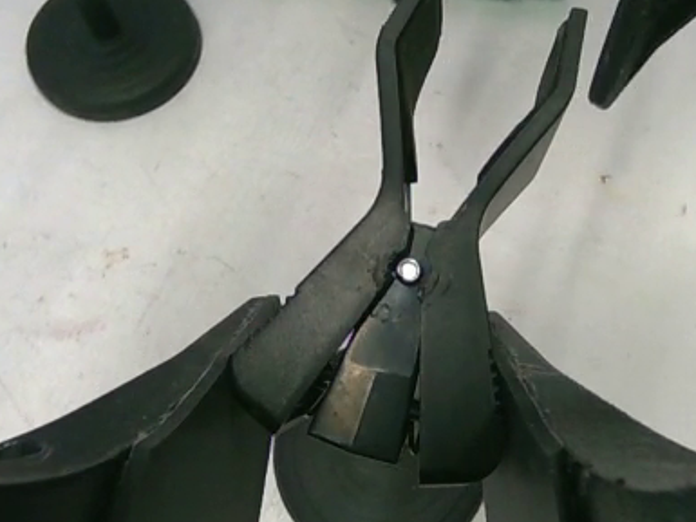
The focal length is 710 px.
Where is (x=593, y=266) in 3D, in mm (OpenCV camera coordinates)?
(141, 3, 399)

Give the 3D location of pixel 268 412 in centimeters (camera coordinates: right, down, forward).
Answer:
(-1.2, 2.3, 10.8)

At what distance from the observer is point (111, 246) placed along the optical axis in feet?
1.378

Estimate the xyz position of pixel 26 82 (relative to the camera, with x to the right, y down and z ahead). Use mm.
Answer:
(-205, -114, 463)

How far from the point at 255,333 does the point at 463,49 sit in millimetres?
382

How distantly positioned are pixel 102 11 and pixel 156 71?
4.5 cm

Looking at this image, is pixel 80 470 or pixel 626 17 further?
pixel 626 17

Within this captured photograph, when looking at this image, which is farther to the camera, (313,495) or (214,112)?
(214,112)

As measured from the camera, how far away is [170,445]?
0.083m

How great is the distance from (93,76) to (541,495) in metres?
0.429

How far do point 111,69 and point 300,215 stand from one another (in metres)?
0.151

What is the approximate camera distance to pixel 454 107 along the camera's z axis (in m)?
0.439

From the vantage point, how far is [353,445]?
111 millimetres

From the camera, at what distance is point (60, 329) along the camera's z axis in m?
0.404

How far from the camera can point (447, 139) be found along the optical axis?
43.2cm

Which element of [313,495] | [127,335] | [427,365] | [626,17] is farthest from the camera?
[127,335]

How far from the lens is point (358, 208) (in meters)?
0.420

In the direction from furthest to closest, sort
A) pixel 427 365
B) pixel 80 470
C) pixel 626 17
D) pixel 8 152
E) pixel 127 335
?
pixel 8 152 → pixel 127 335 → pixel 626 17 → pixel 427 365 → pixel 80 470

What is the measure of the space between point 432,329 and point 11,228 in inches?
15.08

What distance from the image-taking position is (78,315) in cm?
40.7

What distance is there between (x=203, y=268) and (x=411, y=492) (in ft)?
0.556

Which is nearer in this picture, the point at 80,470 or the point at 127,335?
the point at 80,470

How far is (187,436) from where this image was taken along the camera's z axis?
0.291ft
